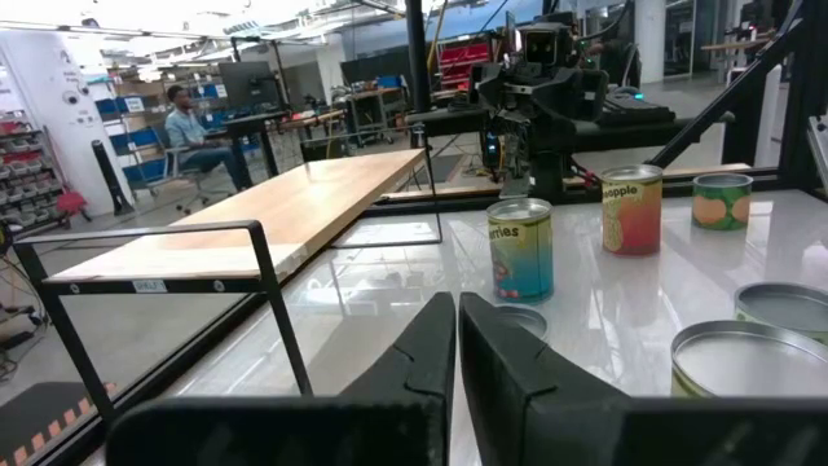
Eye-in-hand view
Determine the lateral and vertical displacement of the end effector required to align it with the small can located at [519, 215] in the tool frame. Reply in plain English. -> Shift 0.090 m to the right and 0.067 m down.
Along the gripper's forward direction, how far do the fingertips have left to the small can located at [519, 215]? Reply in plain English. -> It's 0.304 m.
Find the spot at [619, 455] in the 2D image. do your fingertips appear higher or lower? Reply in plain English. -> In the 2D image, the fingertips appear higher than the spot at [619, 455].
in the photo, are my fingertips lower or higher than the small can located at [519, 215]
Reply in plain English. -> The fingertips are lower in the photo.
